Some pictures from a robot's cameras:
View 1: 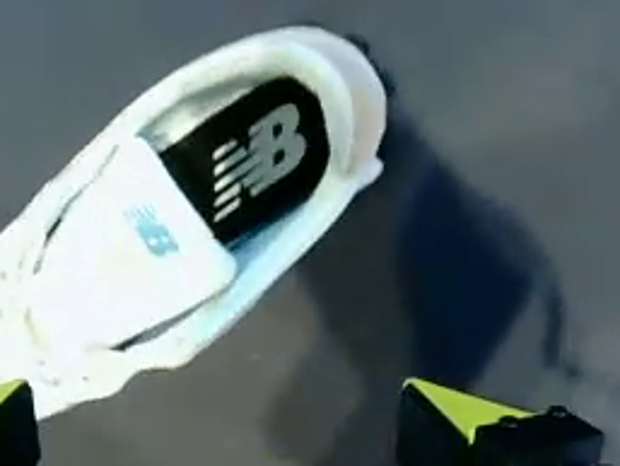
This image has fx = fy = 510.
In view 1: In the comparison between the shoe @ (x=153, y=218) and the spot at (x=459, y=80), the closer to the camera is the shoe @ (x=153, y=218).
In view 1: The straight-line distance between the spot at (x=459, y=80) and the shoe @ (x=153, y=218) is 188 millimeters.
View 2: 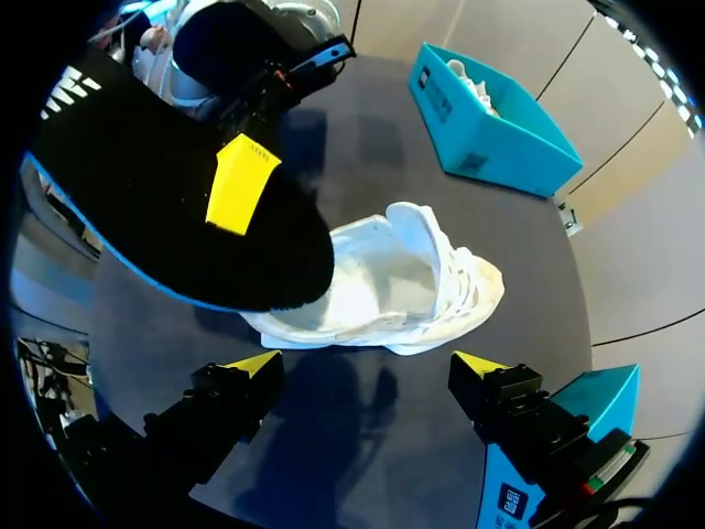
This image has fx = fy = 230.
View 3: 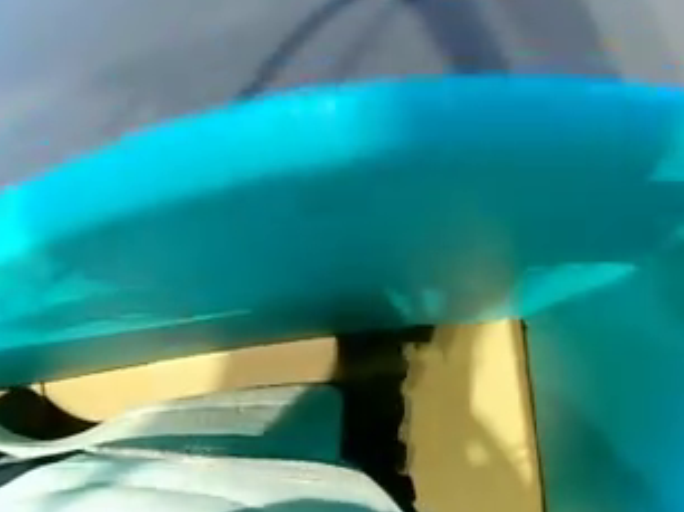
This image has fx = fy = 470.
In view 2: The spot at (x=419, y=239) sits 141 millimeters from the camera.
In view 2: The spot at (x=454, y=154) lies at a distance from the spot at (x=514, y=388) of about 363 millimeters.
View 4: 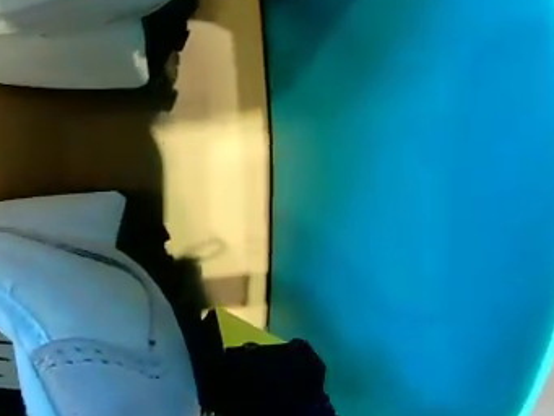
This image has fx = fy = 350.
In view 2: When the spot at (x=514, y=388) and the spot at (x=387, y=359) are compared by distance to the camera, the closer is the spot at (x=514, y=388).
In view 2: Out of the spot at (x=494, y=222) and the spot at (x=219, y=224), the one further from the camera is the spot at (x=494, y=222).
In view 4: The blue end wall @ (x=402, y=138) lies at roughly 93 millimeters from the camera.
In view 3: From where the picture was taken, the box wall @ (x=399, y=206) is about 58 millimeters away.
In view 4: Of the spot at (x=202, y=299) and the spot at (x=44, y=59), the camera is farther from the spot at (x=202, y=299).
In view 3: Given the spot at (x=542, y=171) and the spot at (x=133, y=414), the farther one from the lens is the spot at (x=133, y=414).
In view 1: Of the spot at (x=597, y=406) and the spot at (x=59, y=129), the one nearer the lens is the spot at (x=59, y=129).
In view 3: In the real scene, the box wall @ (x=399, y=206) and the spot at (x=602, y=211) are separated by 28 millimeters, point to point.
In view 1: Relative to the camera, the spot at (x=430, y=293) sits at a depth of 290 millimeters.
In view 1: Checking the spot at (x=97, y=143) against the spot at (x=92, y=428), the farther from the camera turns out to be the spot at (x=92, y=428).
